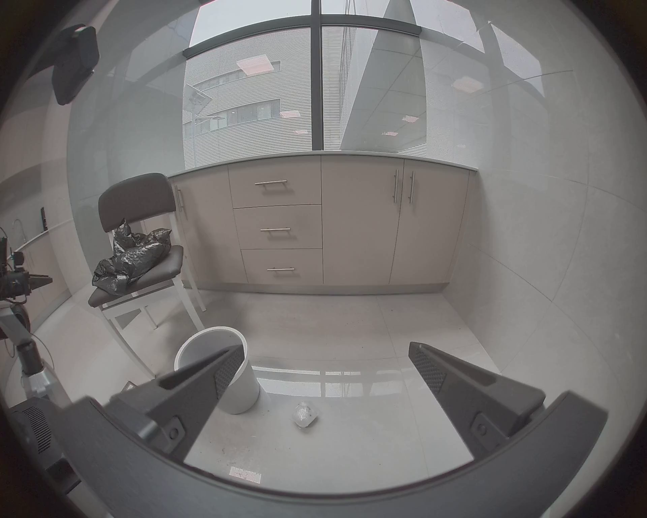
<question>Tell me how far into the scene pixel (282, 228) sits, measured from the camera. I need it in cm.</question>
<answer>83.9 centimetres</answer>
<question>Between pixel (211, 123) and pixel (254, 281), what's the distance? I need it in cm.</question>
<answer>132.8 centimetres</answer>
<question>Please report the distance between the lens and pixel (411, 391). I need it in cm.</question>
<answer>51.0 centimetres</answer>
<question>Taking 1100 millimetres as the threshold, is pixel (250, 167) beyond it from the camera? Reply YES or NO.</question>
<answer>NO</answer>
